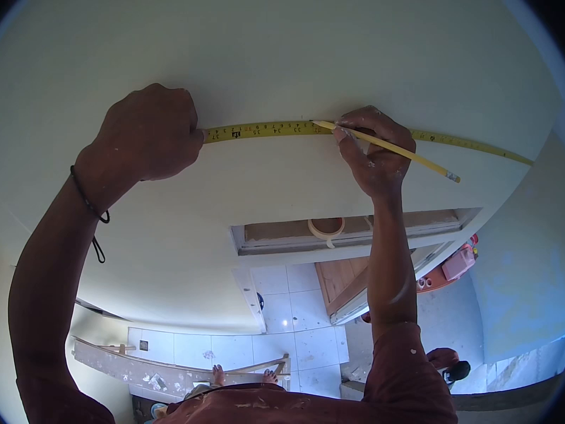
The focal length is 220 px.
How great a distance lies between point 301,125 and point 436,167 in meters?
0.167

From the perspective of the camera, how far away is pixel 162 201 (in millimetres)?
399

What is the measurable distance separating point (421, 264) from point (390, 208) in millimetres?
880

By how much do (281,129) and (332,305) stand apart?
248.0cm

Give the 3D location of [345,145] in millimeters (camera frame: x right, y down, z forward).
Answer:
(68, -71, 220)

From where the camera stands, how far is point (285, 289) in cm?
270.2

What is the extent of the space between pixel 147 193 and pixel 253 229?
27.6 cm

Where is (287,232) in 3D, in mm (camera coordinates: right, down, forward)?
(13, 53, 561)

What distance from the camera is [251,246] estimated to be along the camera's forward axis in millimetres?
533

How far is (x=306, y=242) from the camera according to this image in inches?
21.61

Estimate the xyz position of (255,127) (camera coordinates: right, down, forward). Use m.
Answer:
(-0.032, -0.103, 0.251)

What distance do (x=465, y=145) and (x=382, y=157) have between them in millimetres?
252

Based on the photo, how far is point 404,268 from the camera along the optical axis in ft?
0.957

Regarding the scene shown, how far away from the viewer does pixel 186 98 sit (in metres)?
0.165

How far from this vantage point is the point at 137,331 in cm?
228.1

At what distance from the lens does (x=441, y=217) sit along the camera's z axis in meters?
0.615

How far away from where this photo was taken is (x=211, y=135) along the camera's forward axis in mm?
245
